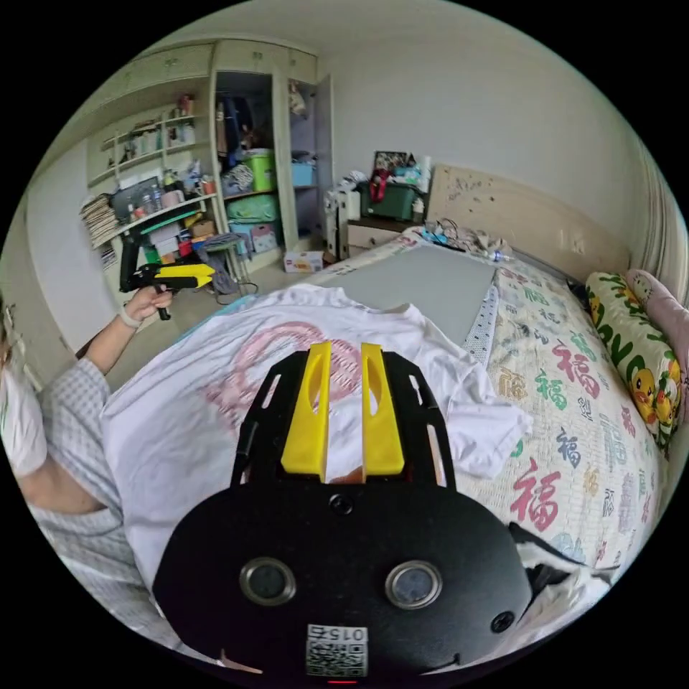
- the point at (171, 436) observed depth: 27.2 cm.
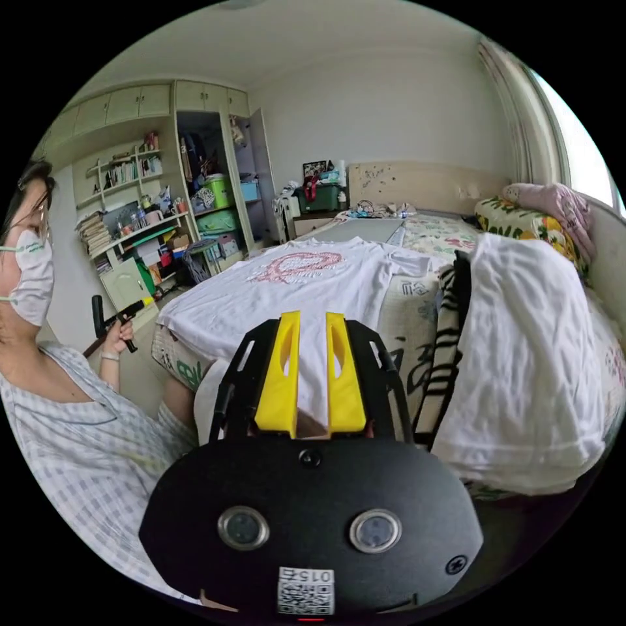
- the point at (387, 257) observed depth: 57.8 cm.
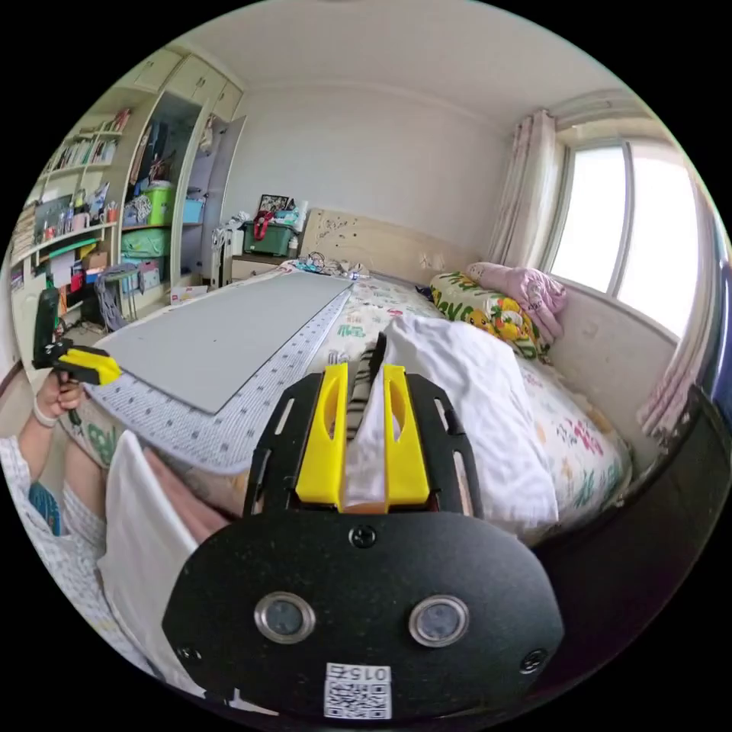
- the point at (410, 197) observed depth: 200.7 cm.
